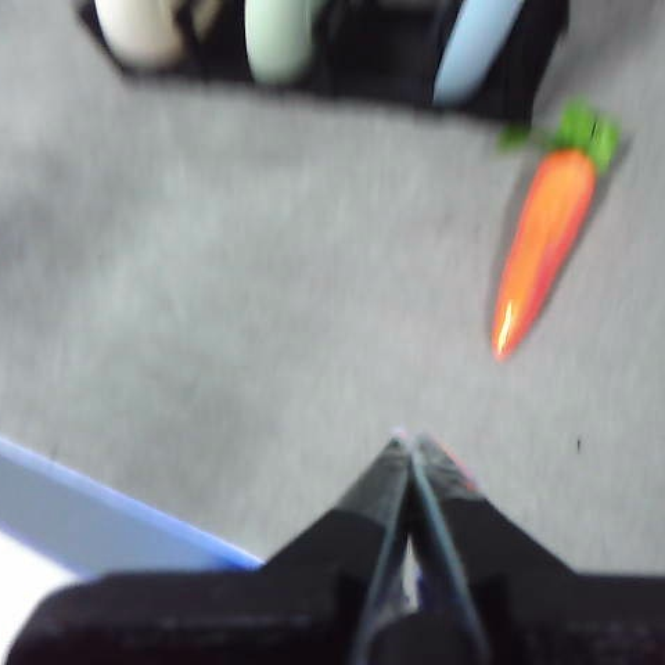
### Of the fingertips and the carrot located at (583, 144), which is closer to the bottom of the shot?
The fingertips are closer to the bottom edge than the carrot located at (583, 144).

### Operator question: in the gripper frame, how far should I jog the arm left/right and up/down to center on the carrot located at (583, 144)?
Go 11.5 cm to the right and 3.7 cm up.

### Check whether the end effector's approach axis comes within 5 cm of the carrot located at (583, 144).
No.

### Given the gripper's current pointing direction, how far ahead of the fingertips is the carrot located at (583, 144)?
Still 31.5 cm.

